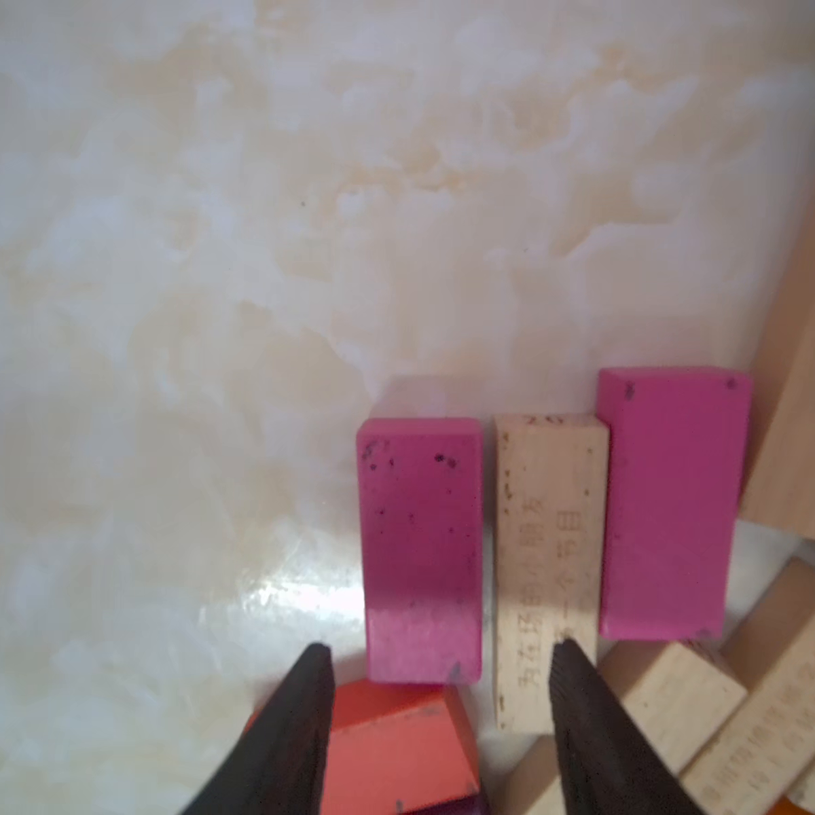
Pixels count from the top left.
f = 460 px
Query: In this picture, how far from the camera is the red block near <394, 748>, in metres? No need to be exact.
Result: It's roughly 0.12 metres from the lens.
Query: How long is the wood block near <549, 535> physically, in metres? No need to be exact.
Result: I'd guess 0.08 metres.
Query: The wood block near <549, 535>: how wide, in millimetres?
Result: Somewhere near 26 millimetres.
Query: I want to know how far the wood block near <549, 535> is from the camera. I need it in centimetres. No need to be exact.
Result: It's roughly 11 centimetres from the lens.
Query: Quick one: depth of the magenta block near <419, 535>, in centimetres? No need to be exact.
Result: It's 11 centimetres away.
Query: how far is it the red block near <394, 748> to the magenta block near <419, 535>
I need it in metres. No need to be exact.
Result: It's about 0.06 metres.
